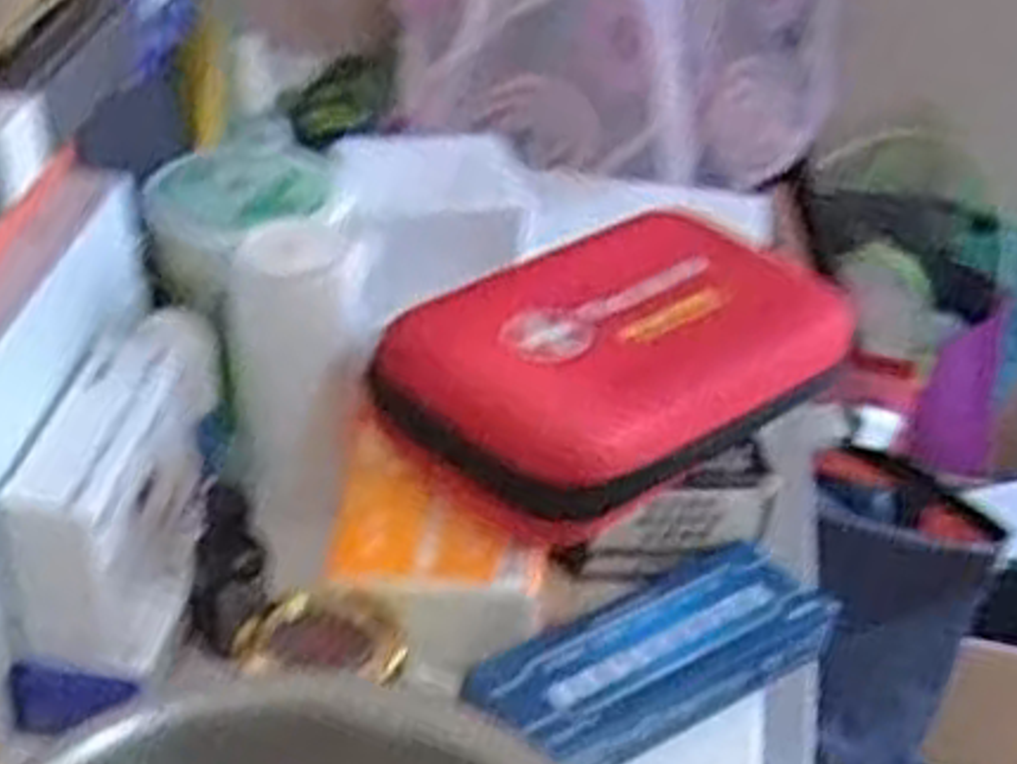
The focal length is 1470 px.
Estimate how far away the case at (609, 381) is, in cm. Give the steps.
Edge pixels: (434, 467), (784, 255)
Physical span ≈ 17.9 cm
Span in pixels = √((784 − 434)² + (467 − 255)²) = 409 px
Depth = focal length × physical span ÷ span in pixels = 1470 × 17.9 ÷ 409 = 64.3 cm
